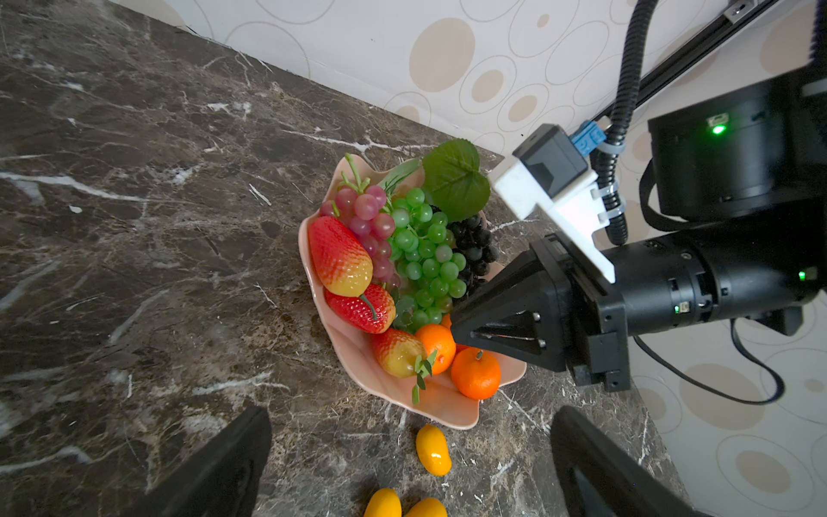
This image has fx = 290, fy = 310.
Would the red-and-yellow strawberry at (343,264) make it through a 0.6 inches-wide passage?
=> no
Check the length of the red-and-yellow strawberry at (343,264). A rough figure will do. Spell it out.
=> two inches
How far from the red-and-yellow strawberry at (343,264) is the fruit bowl at (443,404)? A rough figure will do. Spell it out.
=> five inches
What's farther from the viewpoint: the red-and-yellow strawberry at (343,264) or the broad leaf at (458,187)?
=> the broad leaf
